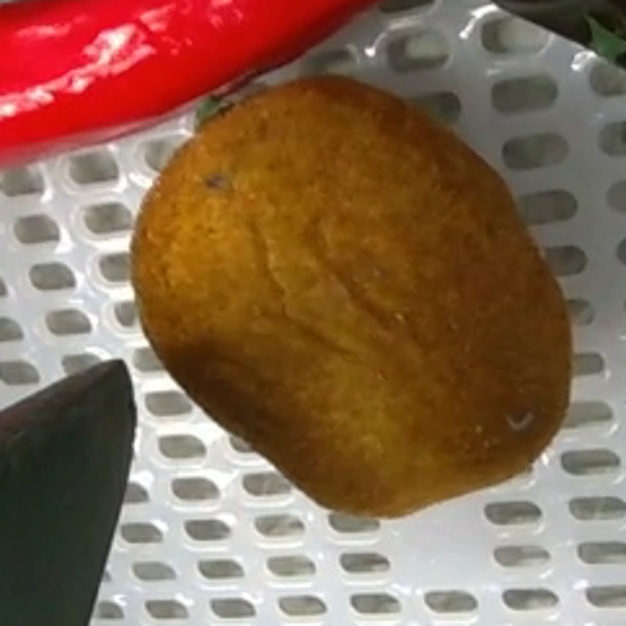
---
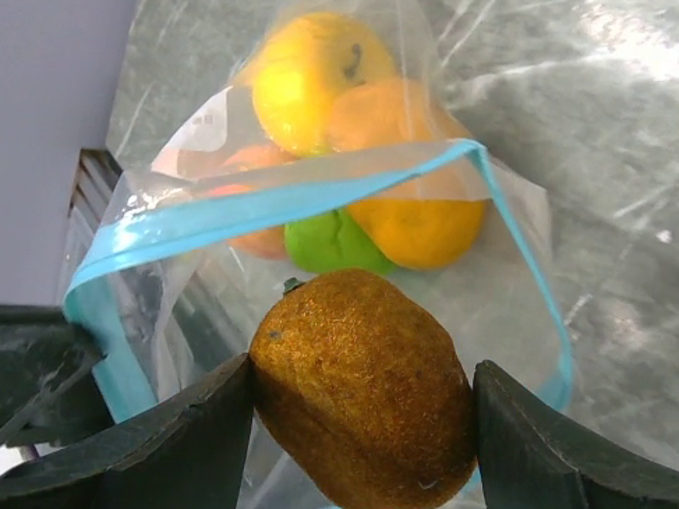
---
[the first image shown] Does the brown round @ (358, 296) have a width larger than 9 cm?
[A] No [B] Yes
[A] No

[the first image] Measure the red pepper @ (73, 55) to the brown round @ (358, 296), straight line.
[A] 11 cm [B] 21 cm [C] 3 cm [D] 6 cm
[D] 6 cm

